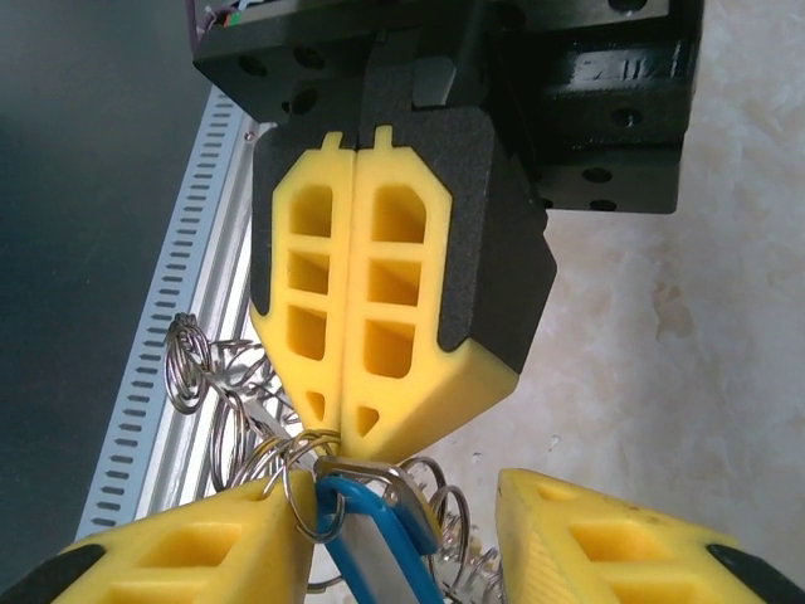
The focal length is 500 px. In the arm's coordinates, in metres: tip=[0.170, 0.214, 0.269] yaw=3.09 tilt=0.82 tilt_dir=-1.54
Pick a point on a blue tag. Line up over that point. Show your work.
Blue tag: pixel (375, 554)
Where the gripper would land: (406, 494)
Error right in the image ≈ -0.006 m
Error up in the image ≈ -0.011 m
Image right, in the arm's axes = (cos(yaw), sin(yaw)) = (cos(3.09), sin(3.09)) = (-0.999, 0.052)
Image up, in the arm's axes = (-sin(yaw), cos(yaw)) = (-0.052, -0.999)
Move = error right · image right + error up · image up = -0.006 · (-0.999, 0.052) + (-0.011) · (-0.052, -0.999) = (0.007, 0.011) m
Target = tip + move = (0.170, 0.214) + (0.007, 0.011) = (0.177, 0.225) m
Distance to move = √(0.007² + 0.011²) = 0.013 m
Already lined up (within 0.02 m)? 0.013 < 0.02, so yes
